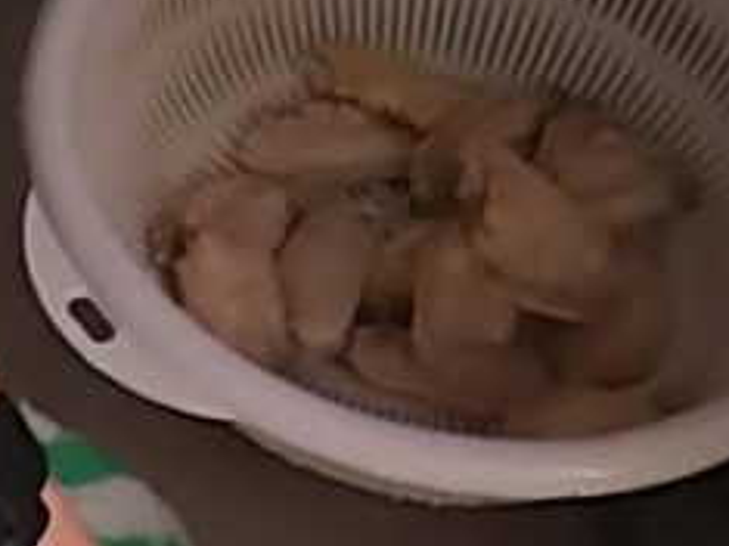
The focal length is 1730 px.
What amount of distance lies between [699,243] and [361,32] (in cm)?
15.3

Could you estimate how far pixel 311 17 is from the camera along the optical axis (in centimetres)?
66.6

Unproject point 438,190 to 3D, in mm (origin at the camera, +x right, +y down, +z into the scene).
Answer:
(27, -30, 633)

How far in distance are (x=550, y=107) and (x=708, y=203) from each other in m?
0.07

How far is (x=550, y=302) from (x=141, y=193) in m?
0.14

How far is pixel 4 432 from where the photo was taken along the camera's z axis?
377 mm

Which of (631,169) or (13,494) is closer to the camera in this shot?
(13,494)

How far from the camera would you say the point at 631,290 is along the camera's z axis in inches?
23.47

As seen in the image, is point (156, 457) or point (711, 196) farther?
point (711, 196)

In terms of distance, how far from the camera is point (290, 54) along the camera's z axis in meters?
0.67

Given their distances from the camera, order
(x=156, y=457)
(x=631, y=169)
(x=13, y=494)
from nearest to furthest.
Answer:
(x=13, y=494), (x=156, y=457), (x=631, y=169)

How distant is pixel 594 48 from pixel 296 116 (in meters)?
0.12

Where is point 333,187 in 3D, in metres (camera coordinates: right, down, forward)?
(-0.011, -0.031, 0.631)

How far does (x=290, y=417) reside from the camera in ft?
1.56

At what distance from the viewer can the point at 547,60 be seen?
0.67 m

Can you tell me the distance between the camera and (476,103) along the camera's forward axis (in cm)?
65.2

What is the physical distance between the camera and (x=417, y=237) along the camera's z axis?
610 millimetres

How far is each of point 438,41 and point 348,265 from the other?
4.72 inches

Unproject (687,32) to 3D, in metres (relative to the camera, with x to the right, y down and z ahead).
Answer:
(0.116, -0.088, 0.641)

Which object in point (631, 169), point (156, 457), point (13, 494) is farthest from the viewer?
point (631, 169)

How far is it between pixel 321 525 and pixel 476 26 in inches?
8.74

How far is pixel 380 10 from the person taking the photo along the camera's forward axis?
2.223 ft
